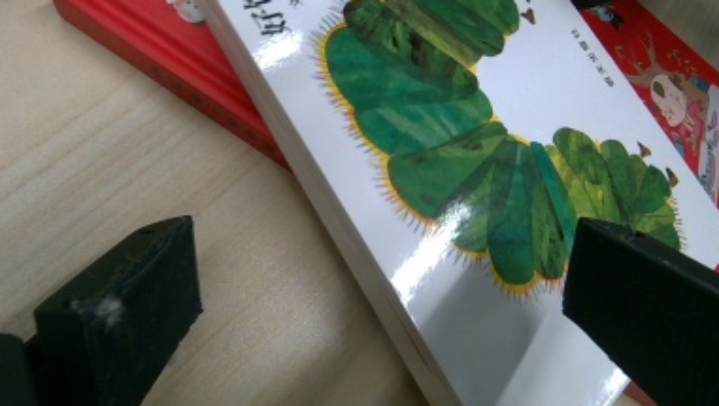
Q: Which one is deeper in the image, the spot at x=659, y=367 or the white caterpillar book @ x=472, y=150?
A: The white caterpillar book @ x=472, y=150, it's more distant.
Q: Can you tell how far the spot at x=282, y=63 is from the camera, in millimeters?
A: About 102 mm from the camera.
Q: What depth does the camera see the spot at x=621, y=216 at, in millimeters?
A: About 125 mm.
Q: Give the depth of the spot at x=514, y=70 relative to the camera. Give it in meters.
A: 0.132 m from the camera.
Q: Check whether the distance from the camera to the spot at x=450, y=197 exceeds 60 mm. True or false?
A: True
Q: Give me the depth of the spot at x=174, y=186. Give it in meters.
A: Roughly 0.106 m.
